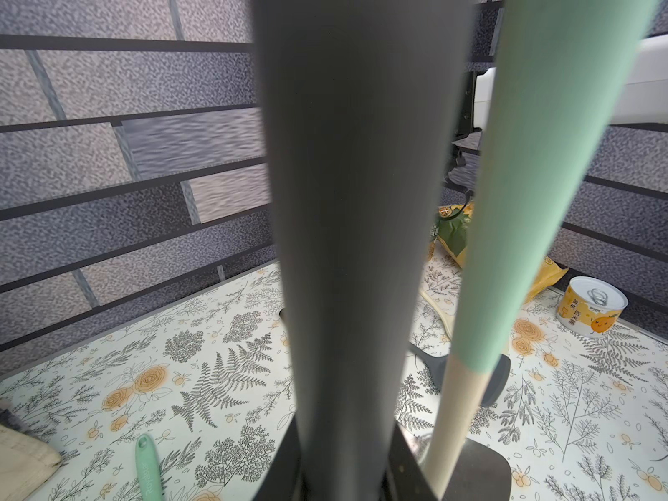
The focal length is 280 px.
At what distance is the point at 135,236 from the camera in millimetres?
479

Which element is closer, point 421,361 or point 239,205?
point 421,361

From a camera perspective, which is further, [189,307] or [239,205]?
[239,205]

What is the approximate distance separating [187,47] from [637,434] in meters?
0.78

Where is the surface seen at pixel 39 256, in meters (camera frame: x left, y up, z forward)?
(0.426, -0.009, 0.413)

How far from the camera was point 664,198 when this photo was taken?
1.471 ft

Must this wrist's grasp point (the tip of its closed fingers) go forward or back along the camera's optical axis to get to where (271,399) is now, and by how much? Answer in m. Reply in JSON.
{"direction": "forward", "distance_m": 0.284}

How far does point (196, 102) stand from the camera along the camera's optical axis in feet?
1.52

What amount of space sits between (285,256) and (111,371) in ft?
1.70

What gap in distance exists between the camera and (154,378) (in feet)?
1.33

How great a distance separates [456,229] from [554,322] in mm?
225

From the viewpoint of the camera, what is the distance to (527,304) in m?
0.52

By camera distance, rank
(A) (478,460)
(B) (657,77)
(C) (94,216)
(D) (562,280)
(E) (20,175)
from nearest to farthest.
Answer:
(B) (657,77), (A) (478,460), (E) (20,175), (C) (94,216), (D) (562,280)

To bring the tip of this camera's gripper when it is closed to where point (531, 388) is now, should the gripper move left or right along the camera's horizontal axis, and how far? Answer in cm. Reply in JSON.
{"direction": "right", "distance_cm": 27.3}

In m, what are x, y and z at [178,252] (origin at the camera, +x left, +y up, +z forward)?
(0.293, -0.003, 0.534)

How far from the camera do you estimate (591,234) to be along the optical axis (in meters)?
0.54

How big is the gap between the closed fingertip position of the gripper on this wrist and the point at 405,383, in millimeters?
340

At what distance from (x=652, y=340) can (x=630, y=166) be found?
271mm

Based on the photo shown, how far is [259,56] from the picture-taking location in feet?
0.10

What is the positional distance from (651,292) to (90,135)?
94.6 cm

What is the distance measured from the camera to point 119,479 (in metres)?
0.31

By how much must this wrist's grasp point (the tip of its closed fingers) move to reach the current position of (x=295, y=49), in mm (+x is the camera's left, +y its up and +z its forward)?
(6, 69, -66)

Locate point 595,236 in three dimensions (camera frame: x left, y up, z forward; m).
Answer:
(-0.505, 0.025, 0.533)

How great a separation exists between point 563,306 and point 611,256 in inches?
6.40

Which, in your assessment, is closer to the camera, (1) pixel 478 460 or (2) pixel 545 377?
(1) pixel 478 460

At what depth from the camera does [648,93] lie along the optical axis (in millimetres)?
207

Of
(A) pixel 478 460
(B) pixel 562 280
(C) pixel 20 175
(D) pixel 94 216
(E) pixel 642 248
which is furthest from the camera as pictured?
(B) pixel 562 280
